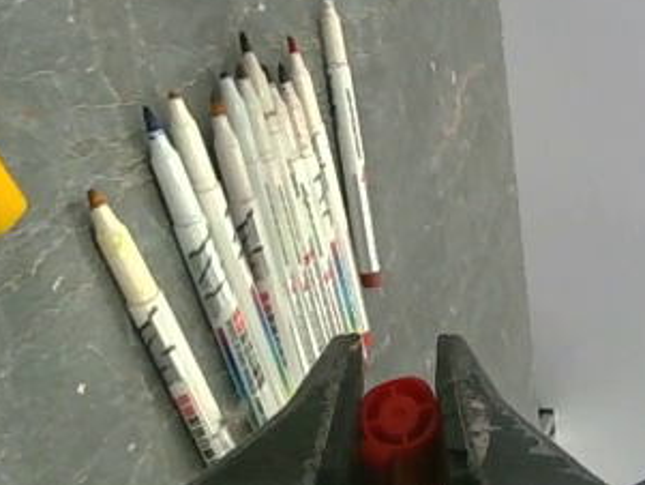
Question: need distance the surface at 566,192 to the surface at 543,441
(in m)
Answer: 0.698

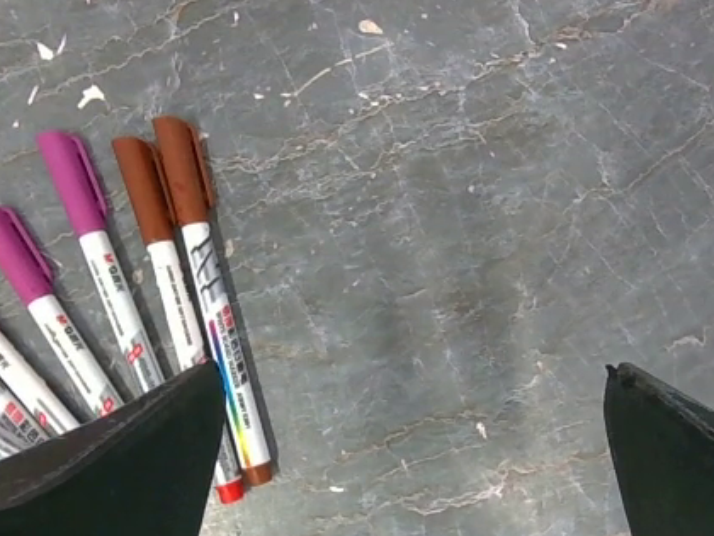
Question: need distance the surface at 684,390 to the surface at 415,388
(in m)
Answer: 0.103

